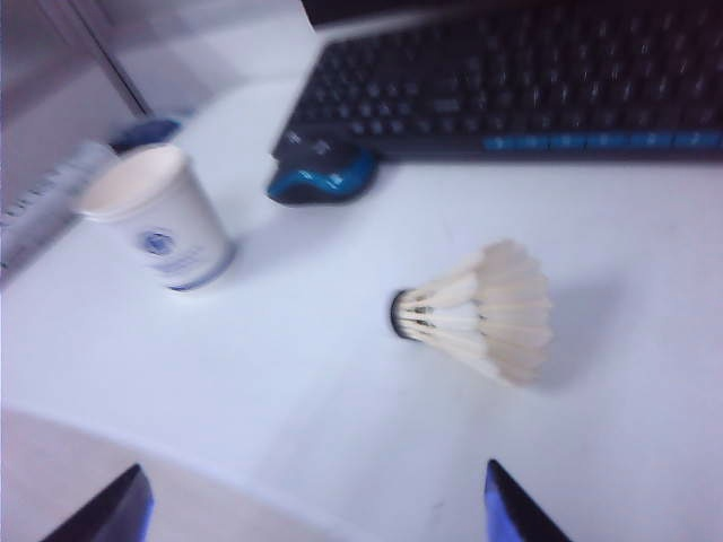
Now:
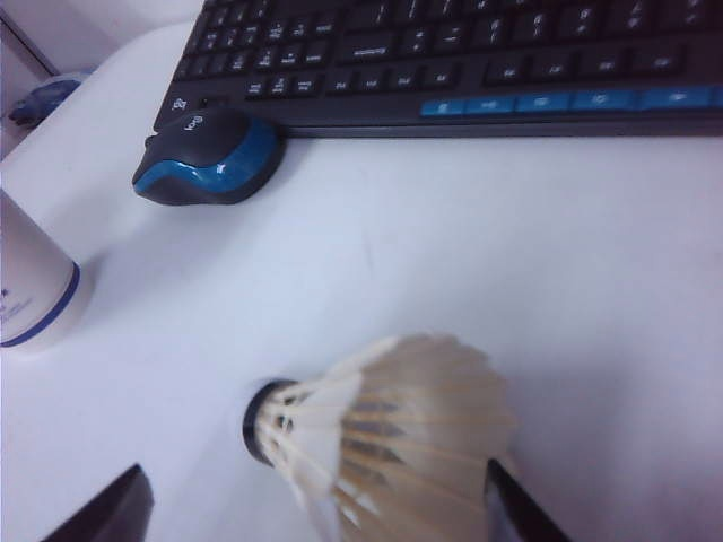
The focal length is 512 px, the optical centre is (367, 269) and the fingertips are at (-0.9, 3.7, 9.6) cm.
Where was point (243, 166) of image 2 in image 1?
[355, 179]
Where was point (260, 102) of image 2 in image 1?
[362, 138]
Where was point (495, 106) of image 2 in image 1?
[536, 145]
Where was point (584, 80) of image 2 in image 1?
[594, 129]
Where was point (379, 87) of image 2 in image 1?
[453, 131]
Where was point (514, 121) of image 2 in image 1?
[548, 154]
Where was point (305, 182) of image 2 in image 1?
[396, 191]
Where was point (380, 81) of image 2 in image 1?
[454, 127]
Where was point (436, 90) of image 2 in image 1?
[494, 133]
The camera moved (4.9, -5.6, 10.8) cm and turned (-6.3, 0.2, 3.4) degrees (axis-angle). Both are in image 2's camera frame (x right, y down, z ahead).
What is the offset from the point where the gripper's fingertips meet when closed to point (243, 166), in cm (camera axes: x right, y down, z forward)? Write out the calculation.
In image 1: (355, 179)
Lens distortion: small
Without the rotation = (355, 179) rotated by (6.3, -0.2, -3.4) degrees = (346, 121)
Parallax in x = 346 - 243 = 103 px
Pixels from centre = 346 - 367 = -21 px
Depth = (focal length * move right - pixels from centre * move ahead) / parallax = (512 * 4.9 - (-21) * 10.8) / 103 = (2508.8 - (-226.8)) / 103 = 2735.6 / 103 = 26.6 cm
Right of the camera = (x - centre x) * depth / focal length = (243 - 367) * 26.6 / 512 = -6.4 cm
Down from the camera = (y - centre y) * depth / focal length = (166 - 269) * 26.6 / 512 = -5.4 cm
From the fingertips = (right, down, depth) - fingertips = (-6.4, -5.4, 26.6) - (-0.9, 3.7, 9.6) = (-5.5, -9.1, 17.0) cm
Would the fingertips close on that exact spot? no
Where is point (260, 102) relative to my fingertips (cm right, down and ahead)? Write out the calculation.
In image 1: (362, 138)
Lens distortion: small
Without the rotation = (362, 138) rotated by (6.3, -0.2, -3.4) degrees = (350, 77)
Parallax in x = 350 - 260 = 90 px
Pixels from centre = 350 - 367 = -17 px
Depth = (focal length * move right - pixels from centre * move ahead) / parallax = (512 * 4.9 - (-17) * 10.8) / 90 = (2508.8 - (-183.6)) / 90 = 2692.4 / 90 = 29.9 cm
Right of the camera = (x - centre x) * depth / focal length = (260 - 367) * 29.9 / 512 = -6.2 cm
Down from the camera = (y - centre y) * depth / focal length = (102 - 269) * 29.9 / 512 = -9.8 cm
From the fingertips = (right, down, depth) - fingertips = (-6.2, -9.8, 29.9) - (-0.9, 3.7, 9.6) = (-5.3, -13.5, 20.3) cm
Would the fingertips close on that exact spot? no
